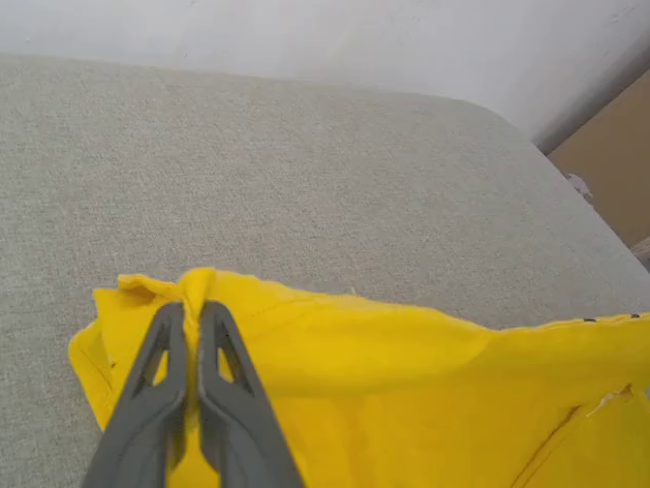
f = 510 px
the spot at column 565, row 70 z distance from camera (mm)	1038
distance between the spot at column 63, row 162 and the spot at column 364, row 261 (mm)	209
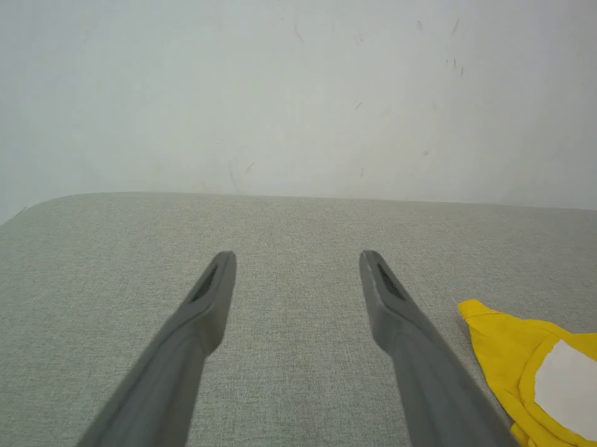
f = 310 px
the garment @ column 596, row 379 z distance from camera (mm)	198
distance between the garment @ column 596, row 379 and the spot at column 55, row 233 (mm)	535
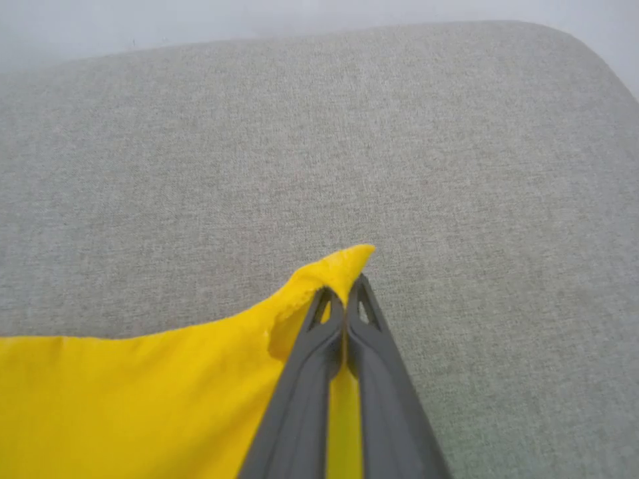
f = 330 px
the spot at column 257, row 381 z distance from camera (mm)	129
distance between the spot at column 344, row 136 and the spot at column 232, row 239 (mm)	90
